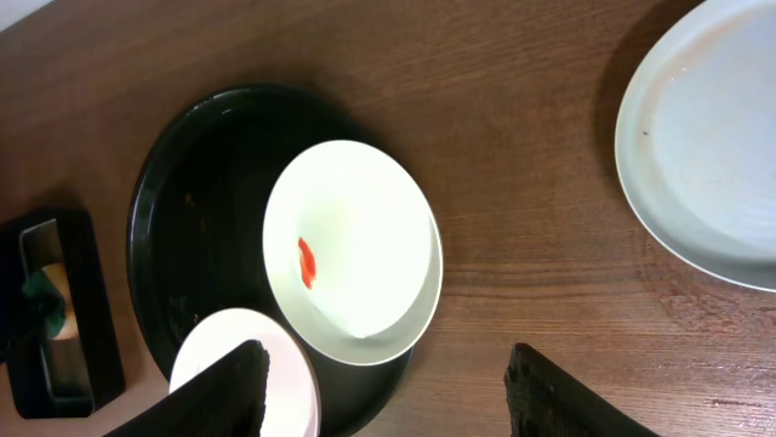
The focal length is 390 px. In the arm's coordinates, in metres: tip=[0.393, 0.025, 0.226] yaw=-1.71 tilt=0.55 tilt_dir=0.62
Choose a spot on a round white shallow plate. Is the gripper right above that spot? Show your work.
Round white shallow plate: pixel (696, 120)
Where the gripper would land: (502, 250)
Error right in the image ≈ 0.122 m
Error up in the image ≈ 0.092 m
Image right, in the arm's axes = (cos(yaw), sin(yaw)) = (cos(-1.71), sin(-1.71)) = (-0.139, -0.990)
Image up, in the arm's axes = (-sin(yaw), cos(yaw)) = (0.990, -0.139)
Move = error right * image right + error up * image up = 0.122 * (-0.139, -0.990) + 0.092 * (0.990, -0.139) = (0.074, -0.134) m
New position = tip + move = (0.393, 0.025) + (0.074, -0.134) = (0.467, -0.109) m
Length of the move = sqrt(0.074^2 + (-0.134)^2) = 0.153 m
Lined up (within 0.02 m)? 0.153 >= 0.02, so no
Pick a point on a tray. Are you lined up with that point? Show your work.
Tray: pixel (224, 149)
Where the gripper would land: (502, 250)
Error right in the image ≈ -0.286 m
Error up in the image ≈ 0.092 m
Image right, in the arm's axes = (cos(yaw), sin(yaw)) = (cos(-1.71), sin(-1.71)) = (-0.139, -0.990)
Image up, in the arm's axes = (-sin(yaw), cos(yaw)) = (0.990, -0.139)
Move = error right * image right + error up * image up = -0.286 * (-0.139, -0.990) + 0.092 * (0.990, -0.139) = (0.131, 0.270) m
New position = tip + move = (0.393, 0.025) + (0.131, 0.270) = (0.524, 0.295) m
Length of the move = sqrt(0.131^2 + 0.270^2) = 0.300 m
Lined up (within 0.02 m)? 0.300 >= 0.02, so no
